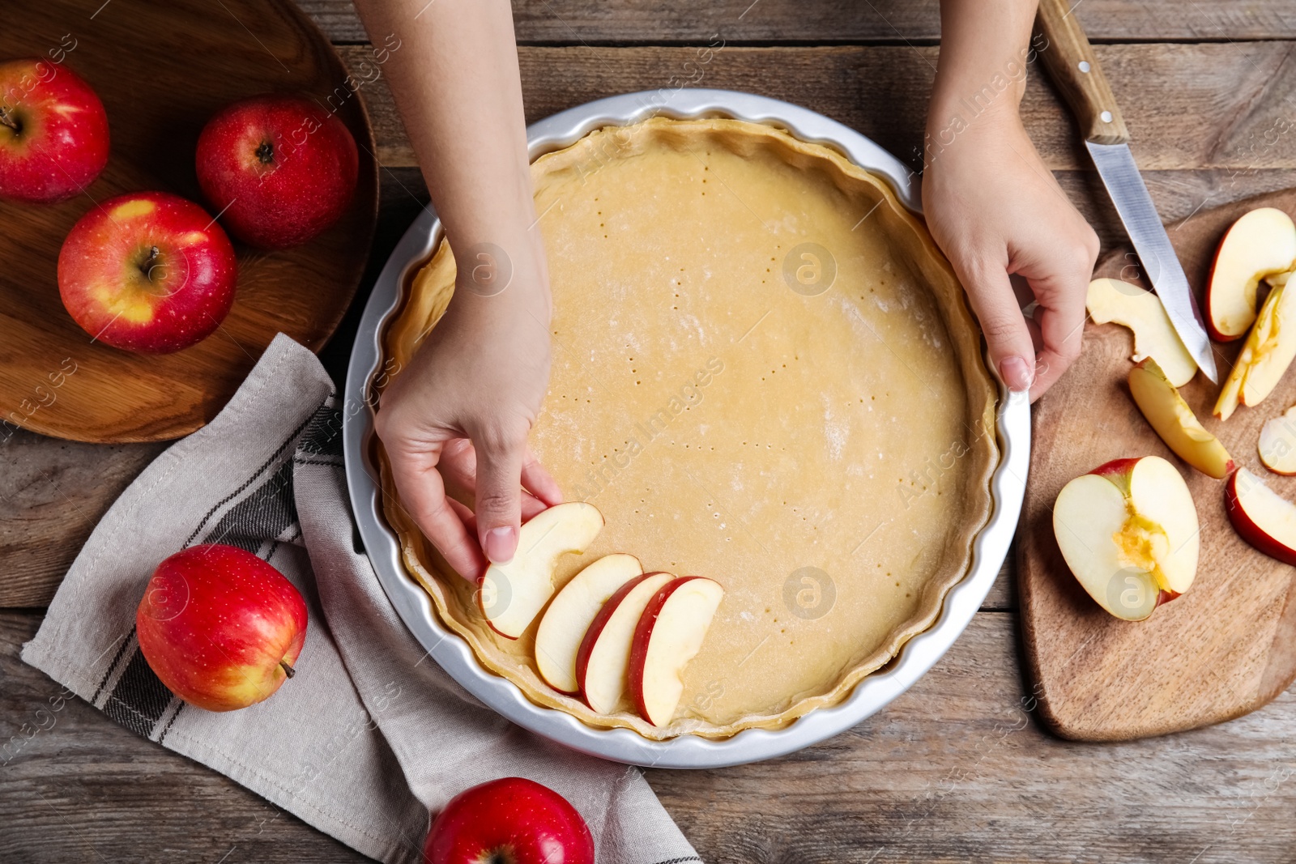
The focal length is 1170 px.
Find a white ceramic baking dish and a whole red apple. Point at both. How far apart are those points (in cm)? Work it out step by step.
White ceramic baking dish: at (624, 738), depth ≈ 48.4 cm
Whole red apple: at (148, 272), depth ≈ 49.5 cm
Offset across the image ≈ 28.0 cm
Depth offset = 49.5 - 48.4 = 1.1 cm
Distance = sqrt(offset across the image^2 + depth offset^2) = sqrt(28.0^2 + 1.1^2) = 28.0 cm
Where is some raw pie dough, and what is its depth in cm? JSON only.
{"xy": [745, 408], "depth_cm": 51.3}
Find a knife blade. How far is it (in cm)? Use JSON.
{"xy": [1153, 248], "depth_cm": 54.7}
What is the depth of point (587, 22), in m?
0.565
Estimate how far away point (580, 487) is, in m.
0.506
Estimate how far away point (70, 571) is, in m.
0.520
